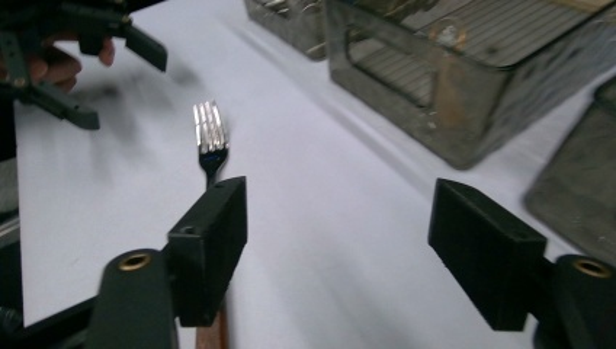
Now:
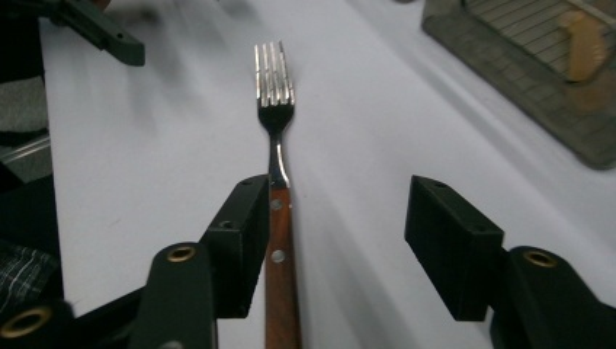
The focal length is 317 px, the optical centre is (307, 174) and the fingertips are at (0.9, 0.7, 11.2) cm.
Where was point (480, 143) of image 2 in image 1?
[375, 161]
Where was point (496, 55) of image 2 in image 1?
[382, 95]
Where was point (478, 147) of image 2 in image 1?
[374, 164]
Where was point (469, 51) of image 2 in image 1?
[365, 93]
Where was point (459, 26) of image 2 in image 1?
[355, 76]
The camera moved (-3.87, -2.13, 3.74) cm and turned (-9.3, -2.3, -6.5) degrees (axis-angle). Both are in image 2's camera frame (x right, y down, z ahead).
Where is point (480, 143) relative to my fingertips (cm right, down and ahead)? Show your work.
Match in image 1: (375, 161)
Lens distortion: small
Without the rotation = (375, 161) rotated by (9.3, 2.3, 6.5) degrees = (394, 117)
Parallax in x = 394 − 480 = -86 px
Pixels from centre = 394 − 307 = 87 px
Depth = (focal length × move right − pixels from centre × move ahead) ÷ parallax = (317 × (-3.87) − 87 × 3.74) ÷ (-86) = (-1226.79 − 325.38) ÷ (-86) = -1552.17 ÷ (-86) = 18.0 cm
Right of the camera = (x − centre x) × depth ÷ focal length = (480 − 307) × 18.0 ÷ 317 = 9.8 cm
Down from the camera = (y − centre y) × depth ÷ focal length = (143 − 174) × 18.0 ÷ 317 = -1.8 cm
From the fingertips = (right, down, depth) − fingertips = (9.8, -1.8, 18.0) − (0.9, 0.7, 11.2) = (8.9, -2.5, 6.8) cm
Between the fingers? no
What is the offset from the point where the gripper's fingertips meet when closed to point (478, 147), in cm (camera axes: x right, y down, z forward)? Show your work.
Match in image 1: (374, 164)
Lens distortion: small
Without the rotation = (374, 164) rotated by (9.3, 2.3, 6.5) degrees = (392, 120)
Parallax in x = 392 − 478 = -86 px
Pixels from centre = 392 − 307 = 85 px
Depth = (focal length × move right − pixels from centre × move ahead) ÷ parallax = (317 × (-3.87) − 85 × 3.74) ÷ (-86) = (-1226.79 − 317.9) ÷ (-86) = -1544.69 ÷ (-86) = 18.0 cm
Right of the camera = (x − centre x) × depth ÷ focal length = (478 − 307) × 18.0 ÷ 317 = 9.7 cm
Down from the camera = (y − centre y) × depth ÷ focal length = (147 − 174) × 18.0 ÷ 317 = -1.5 cm
From the fingertips = (right, down, depth) − fingertips = (9.7, -1.5, 18.0) − (0.9, 0.7, 11.2) = (8.8, -2.2, 6.8) cm
Between the fingers? no
